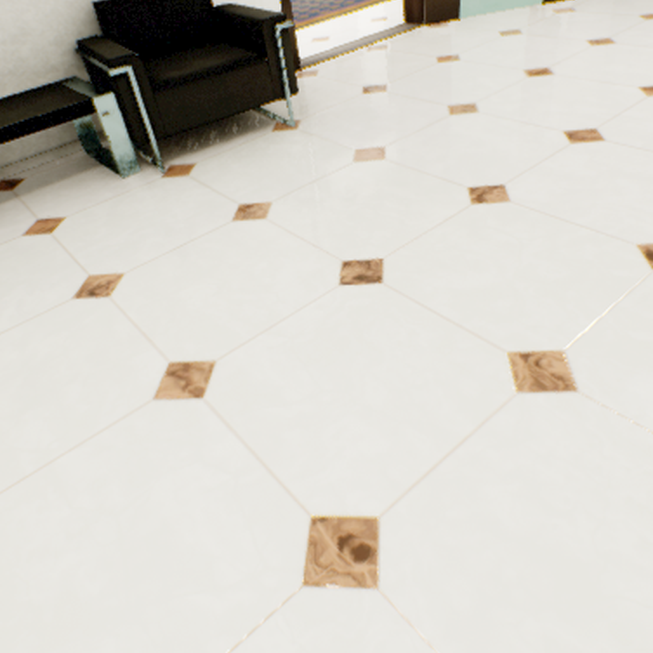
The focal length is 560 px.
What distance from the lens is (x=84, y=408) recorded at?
5.64ft

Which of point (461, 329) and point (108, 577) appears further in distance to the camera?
point (461, 329)

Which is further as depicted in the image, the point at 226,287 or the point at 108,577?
the point at 226,287

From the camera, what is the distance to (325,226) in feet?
7.73

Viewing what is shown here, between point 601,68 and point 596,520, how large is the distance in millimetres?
3175

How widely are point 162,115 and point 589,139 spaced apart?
7.16ft

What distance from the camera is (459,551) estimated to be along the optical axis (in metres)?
1.24

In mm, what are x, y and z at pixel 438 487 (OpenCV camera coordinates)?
(268, 378, 1365)

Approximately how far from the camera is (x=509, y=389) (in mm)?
1558

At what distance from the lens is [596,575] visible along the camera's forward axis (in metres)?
1.17

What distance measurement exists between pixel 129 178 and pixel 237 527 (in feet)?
7.55

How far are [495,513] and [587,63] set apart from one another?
3.34m

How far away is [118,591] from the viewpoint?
50.3 inches

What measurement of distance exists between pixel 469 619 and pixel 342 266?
1.28 m

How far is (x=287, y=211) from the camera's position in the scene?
2505 millimetres

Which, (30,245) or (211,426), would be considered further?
(30,245)

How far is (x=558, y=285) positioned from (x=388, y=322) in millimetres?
589

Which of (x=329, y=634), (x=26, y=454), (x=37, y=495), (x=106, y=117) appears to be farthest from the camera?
(x=106, y=117)

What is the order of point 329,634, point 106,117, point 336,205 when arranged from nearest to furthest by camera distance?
point 329,634 → point 336,205 → point 106,117

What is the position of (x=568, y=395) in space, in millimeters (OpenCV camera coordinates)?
(652, 178, 1518)

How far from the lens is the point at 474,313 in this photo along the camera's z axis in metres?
1.81

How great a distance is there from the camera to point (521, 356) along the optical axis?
164 cm

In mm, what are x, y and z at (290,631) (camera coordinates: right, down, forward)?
(-72, 606, 1169)
